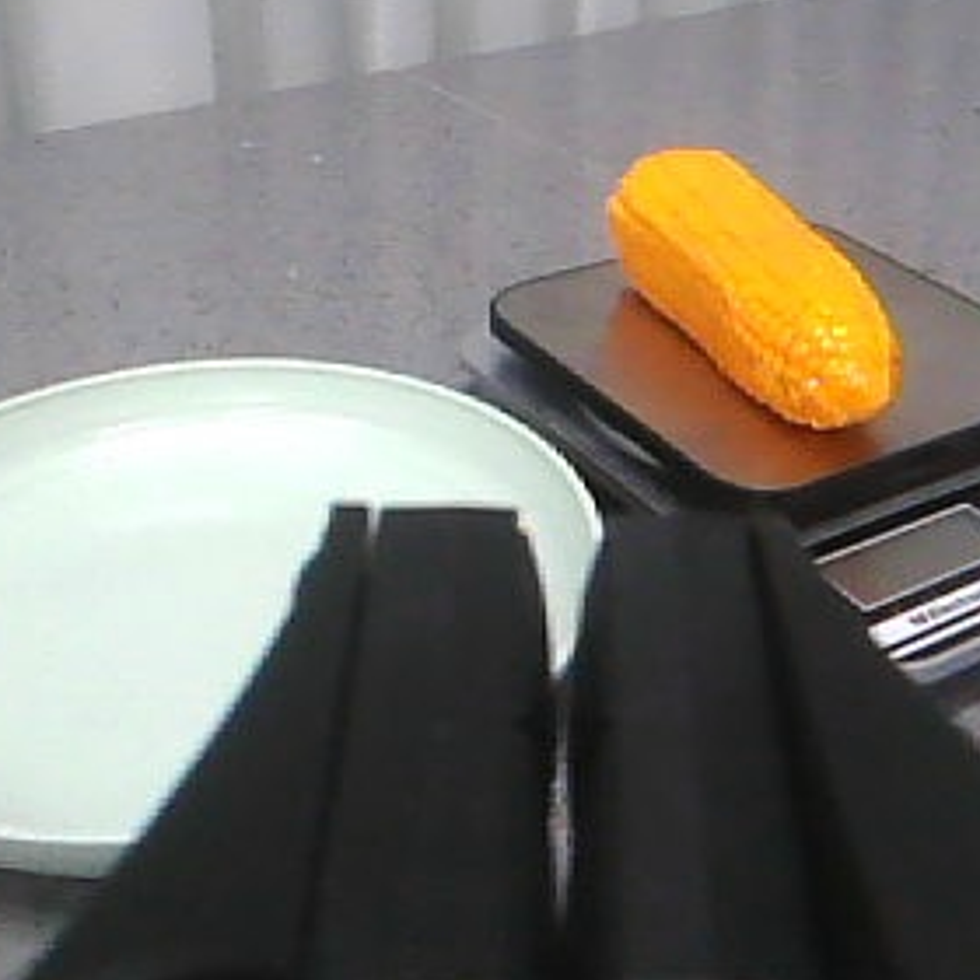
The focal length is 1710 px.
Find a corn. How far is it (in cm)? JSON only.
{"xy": [719, 253], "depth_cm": 48.0}
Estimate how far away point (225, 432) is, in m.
0.495
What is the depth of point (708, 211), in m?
0.498
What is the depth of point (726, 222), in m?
0.491
